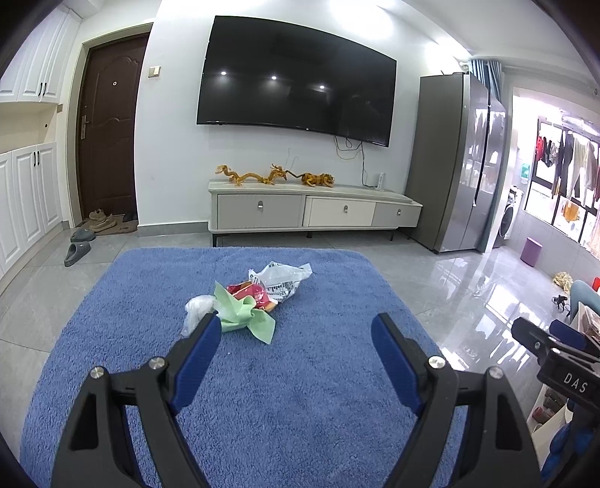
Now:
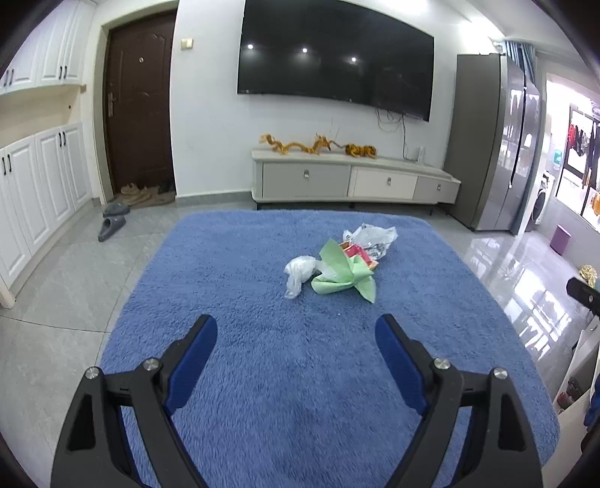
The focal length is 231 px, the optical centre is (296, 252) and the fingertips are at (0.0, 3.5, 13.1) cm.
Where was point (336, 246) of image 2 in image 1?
[223, 288]
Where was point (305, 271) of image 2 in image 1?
[201, 310]
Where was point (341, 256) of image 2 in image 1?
[227, 298]
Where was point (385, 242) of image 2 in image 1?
[294, 281]
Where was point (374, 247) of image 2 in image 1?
[283, 285]
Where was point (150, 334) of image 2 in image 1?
[76, 355]
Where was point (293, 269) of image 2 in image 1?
[190, 308]
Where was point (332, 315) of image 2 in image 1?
[222, 354]
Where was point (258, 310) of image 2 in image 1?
[158, 343]
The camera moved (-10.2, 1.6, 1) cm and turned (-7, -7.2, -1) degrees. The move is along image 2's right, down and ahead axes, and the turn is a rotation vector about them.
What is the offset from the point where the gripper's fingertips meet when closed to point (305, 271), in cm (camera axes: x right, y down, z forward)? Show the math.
Match in image 1: (201, 310)
Lens distortion: too large to triangulate
Depth by eye ~ 29.3 cm
Right of the camera = (x - centre x) * depth / focal length = (305 - 296) * 29.3 / 231 = 1.1 cm
Down from the camera = (y - centre y) * depth / focal length = (271 - 252) * 29.3 / 231 = 2.4 cm
From the fingertips = (right, down, depth) - fingertips = (1.1, 2.4, 29.3) - (0.0, 3.5, 13.1) = (1.1, -1.1, 16.2) cm
Between the fingers? no
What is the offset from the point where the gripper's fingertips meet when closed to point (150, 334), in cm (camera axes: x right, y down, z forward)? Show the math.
Match in image 1: (76, 355)
Lens distortion: too large to triangulate
Depth by eye ~ 21.9 cm
Right of the camera ~ -17.2 cm
Down from the camera ~ 9.6 cm
From the fingertips = (right, down, depth) - fingertips = (-17.2, 9.6, 21.9) - (0.0, 3.5, 13.1) = (-17.2, 6.1, 8.8) cm
Between the fingers? no
